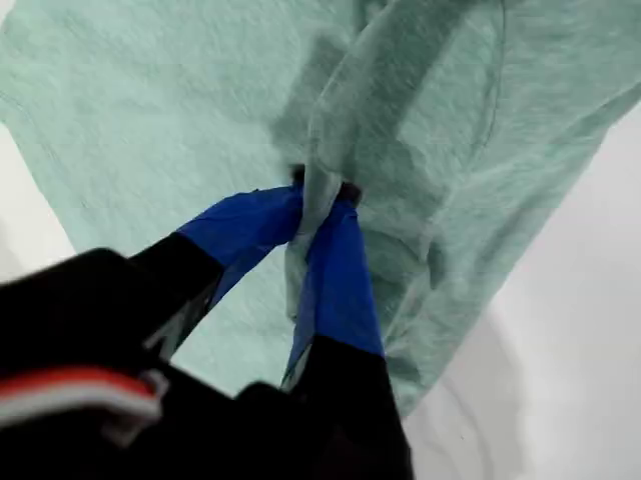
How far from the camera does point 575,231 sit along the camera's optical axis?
0.219 meters

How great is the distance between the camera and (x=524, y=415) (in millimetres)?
259

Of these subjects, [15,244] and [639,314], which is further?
[15,244]

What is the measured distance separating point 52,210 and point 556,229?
314mm

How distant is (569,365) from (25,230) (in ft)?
1.187

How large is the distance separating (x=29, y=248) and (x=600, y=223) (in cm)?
36.8

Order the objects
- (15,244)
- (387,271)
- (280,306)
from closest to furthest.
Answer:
(387,271) < (280,306) < (15,244)

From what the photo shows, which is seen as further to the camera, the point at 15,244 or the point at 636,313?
the point at 15,244

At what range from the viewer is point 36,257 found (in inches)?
14.43

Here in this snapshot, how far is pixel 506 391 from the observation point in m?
0.258

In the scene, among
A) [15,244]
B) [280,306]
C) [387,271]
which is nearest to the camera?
[387,271]

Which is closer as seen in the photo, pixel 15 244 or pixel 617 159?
pixel 617 159

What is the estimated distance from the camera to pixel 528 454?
267mm

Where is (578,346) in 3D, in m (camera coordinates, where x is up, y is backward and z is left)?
(-0.051, -0.236, -0.124)

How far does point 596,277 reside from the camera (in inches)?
8.74

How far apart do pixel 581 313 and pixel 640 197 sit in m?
0.059

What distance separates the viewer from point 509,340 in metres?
0.248

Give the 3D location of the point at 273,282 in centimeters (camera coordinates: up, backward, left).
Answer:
(-2.3, -26.2, 2.3)

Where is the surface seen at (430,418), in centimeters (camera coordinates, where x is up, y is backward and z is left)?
(-10.3, -28.4, -6.5)

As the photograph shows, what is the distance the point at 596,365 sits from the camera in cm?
23.6

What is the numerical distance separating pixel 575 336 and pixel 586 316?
1.2cm

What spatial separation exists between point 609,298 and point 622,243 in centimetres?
2.7

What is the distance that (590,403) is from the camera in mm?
244
